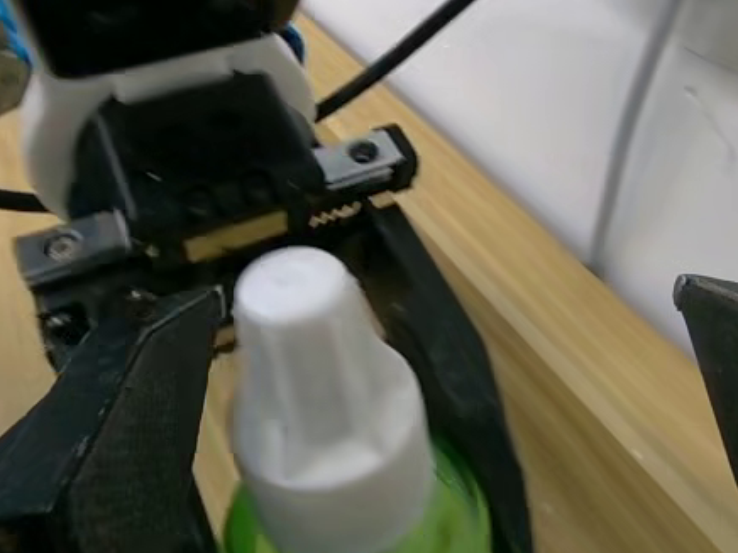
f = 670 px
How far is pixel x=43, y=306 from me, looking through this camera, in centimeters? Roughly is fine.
12 cm

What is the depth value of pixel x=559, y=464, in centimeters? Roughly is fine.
25 cm

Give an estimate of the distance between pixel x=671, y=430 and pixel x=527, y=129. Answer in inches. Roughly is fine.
7 in

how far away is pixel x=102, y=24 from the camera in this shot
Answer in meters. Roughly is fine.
0.09 m

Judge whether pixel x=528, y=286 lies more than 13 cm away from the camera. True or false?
true

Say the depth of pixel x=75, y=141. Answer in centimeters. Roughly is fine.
14 cm

